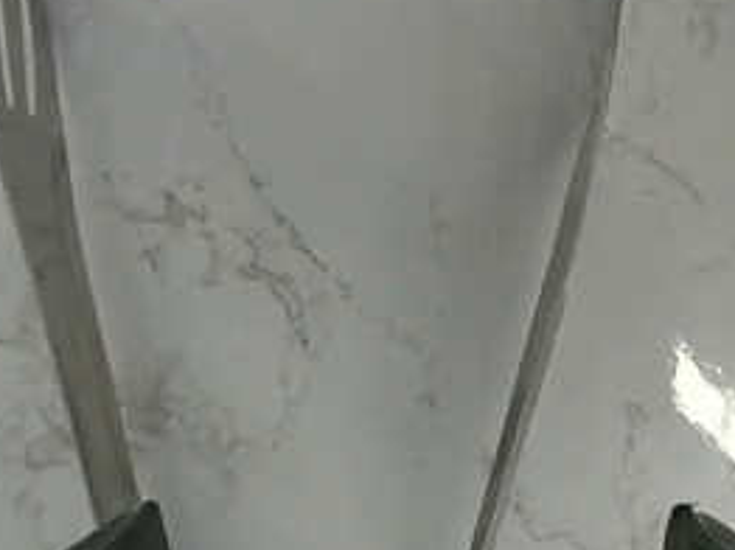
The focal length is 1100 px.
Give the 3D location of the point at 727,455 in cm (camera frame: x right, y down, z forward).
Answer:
(7.4, 3.7, 21.7)

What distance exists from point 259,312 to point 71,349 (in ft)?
0.14

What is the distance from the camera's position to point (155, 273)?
0.23 m

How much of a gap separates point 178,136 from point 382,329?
0.06m

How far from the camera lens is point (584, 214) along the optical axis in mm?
221

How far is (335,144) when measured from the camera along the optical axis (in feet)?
0.75

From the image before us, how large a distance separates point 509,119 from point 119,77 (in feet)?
0.27

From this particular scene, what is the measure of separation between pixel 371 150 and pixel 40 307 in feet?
0.26

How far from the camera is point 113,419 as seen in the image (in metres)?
0.23

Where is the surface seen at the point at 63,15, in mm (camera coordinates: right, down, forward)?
(-62, -53, 235)

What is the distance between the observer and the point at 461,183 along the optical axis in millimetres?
224

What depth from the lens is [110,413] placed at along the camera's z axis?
0.23 meters

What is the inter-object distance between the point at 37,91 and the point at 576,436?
13.3cm

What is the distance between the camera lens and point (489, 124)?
0.733 feet

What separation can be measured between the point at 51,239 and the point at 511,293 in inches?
3.83

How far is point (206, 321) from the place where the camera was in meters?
0.23

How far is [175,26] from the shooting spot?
0.23 metres

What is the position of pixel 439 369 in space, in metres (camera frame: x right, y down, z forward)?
(0.015, 0.020, 0.225)
